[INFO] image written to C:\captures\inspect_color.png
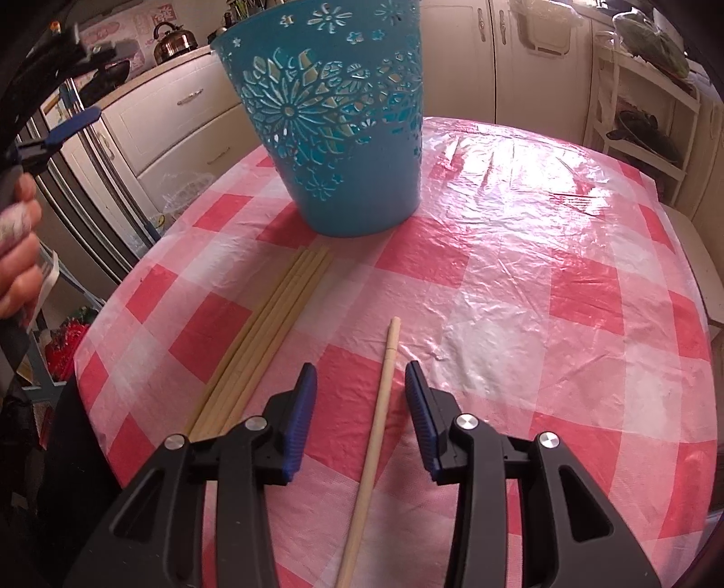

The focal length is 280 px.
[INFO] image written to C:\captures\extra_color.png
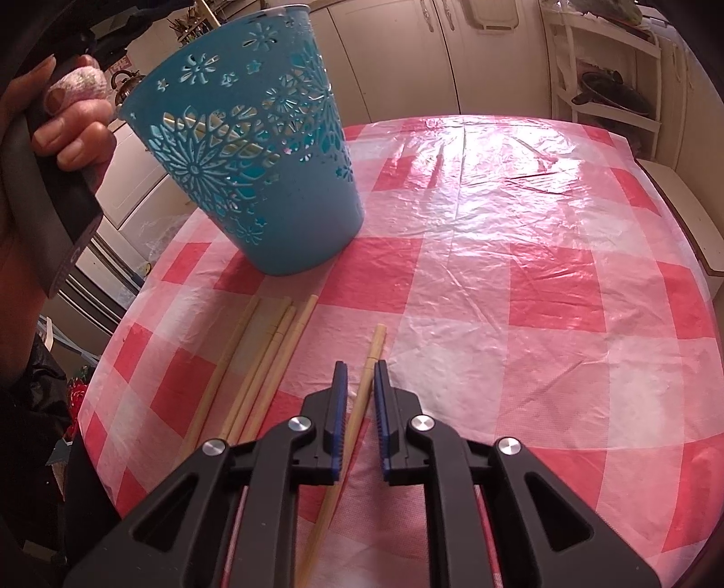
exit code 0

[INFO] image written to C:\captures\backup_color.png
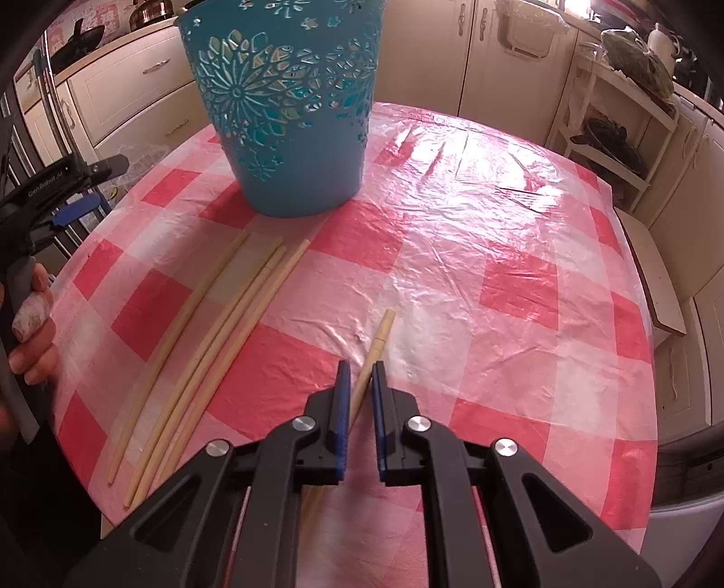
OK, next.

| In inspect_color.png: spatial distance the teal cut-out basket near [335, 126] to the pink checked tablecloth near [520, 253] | 5 inches |
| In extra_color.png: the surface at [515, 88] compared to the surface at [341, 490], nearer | the surface at [341, 490] |
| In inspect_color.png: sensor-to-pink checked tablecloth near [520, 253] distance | 6 inches |
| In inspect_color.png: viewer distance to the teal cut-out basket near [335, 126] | 5 inches |
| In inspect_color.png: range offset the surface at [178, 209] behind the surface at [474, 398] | 24 inches |
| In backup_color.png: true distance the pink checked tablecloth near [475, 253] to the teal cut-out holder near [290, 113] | 5 inches |
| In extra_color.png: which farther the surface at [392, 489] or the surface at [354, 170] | the surface at [354, 170] |
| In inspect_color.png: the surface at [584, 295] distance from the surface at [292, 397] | 7 inches |
